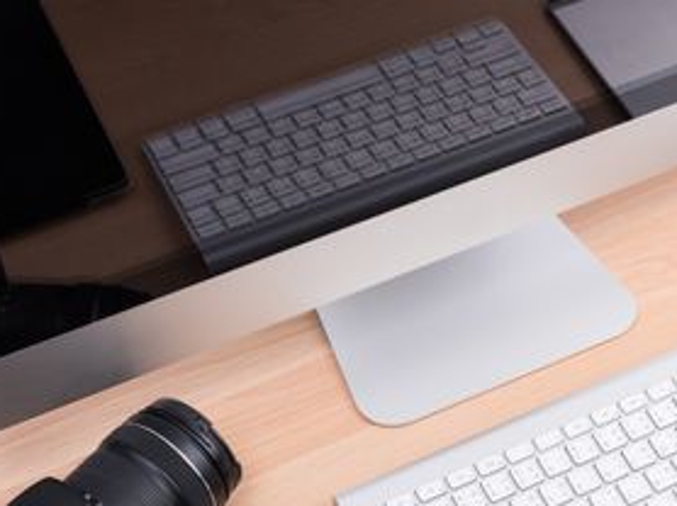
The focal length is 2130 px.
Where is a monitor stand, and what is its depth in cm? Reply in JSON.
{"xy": [473, 322], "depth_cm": 134.2}
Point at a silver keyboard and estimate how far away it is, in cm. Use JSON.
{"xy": [585, 495], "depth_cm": 126.2}
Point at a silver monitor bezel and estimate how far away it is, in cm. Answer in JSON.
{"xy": [420, 232], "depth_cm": 125.6}
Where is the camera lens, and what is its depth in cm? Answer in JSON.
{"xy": [159, 480], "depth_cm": 121.0}
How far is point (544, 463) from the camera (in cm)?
127.0
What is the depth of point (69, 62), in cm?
110.0
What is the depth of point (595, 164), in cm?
129.5
